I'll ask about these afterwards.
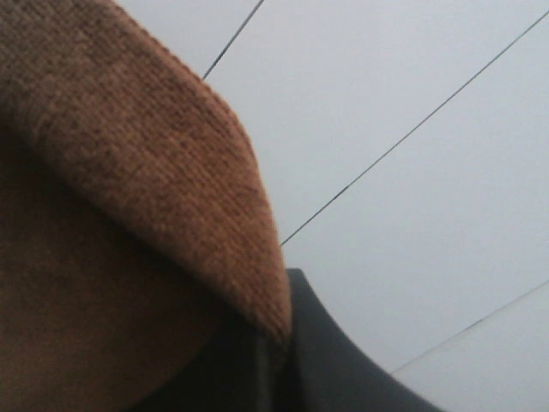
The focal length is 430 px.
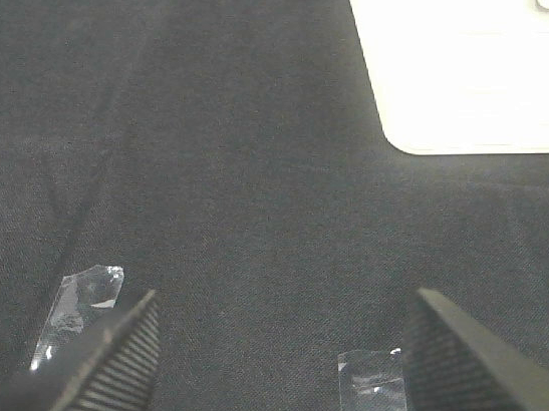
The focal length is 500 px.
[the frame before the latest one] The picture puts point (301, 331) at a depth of 85 millimetres.
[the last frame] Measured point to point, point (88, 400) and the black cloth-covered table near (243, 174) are 387 millimetres apart.
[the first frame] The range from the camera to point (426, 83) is 765 millimetres.
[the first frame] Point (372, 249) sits 899 millimetres from the camera.
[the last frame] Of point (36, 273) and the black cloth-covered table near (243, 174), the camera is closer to point (36, 273).
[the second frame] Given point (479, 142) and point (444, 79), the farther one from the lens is point (479, 142).
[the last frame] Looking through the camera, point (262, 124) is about 511 millimetres away.
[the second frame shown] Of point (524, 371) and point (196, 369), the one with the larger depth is point (196, 369).
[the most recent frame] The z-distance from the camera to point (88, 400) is 83 millimetres.
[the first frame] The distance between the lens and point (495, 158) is 792 millimetres.
